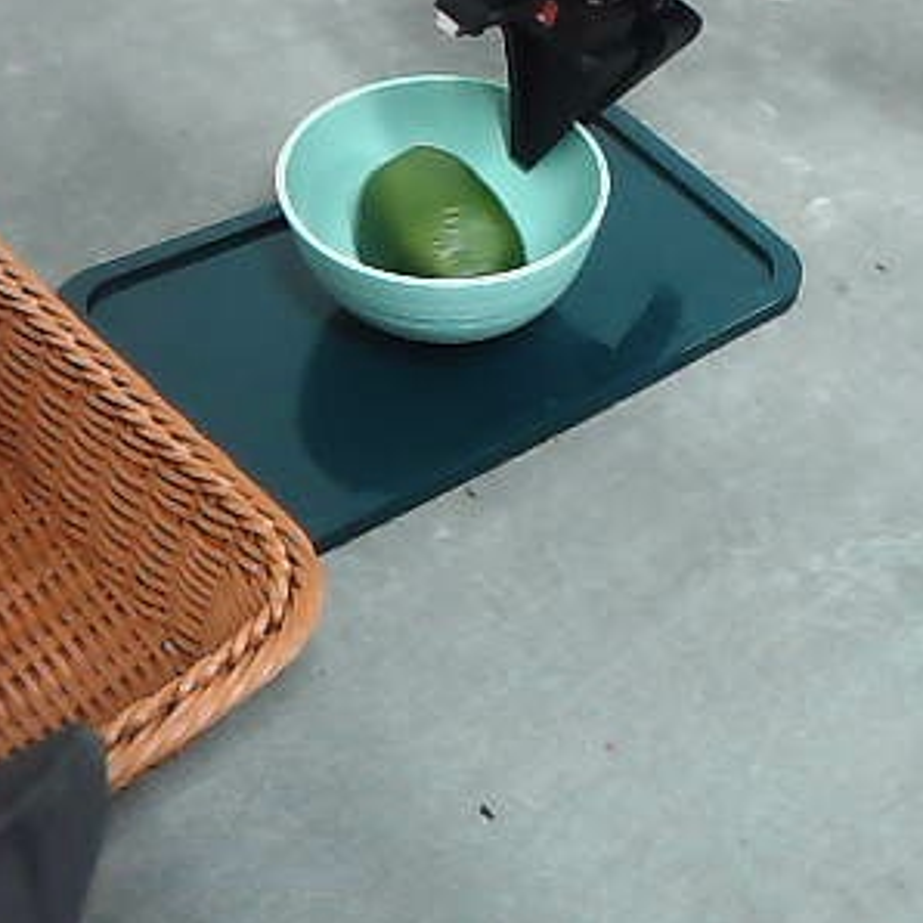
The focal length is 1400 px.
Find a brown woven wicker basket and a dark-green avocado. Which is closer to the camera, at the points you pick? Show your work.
Brown woven wicker basket: at (106, 580), depth ≈ 44.7 cm
Dark-green avocado: at (432, 218), depth ≈ 52.9 cm
Comparison: 44.7 < 52.9
Closer to the camera: brown woven wicker basket
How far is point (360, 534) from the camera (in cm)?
48.2
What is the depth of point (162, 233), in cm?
57.9
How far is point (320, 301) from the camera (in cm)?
55.5
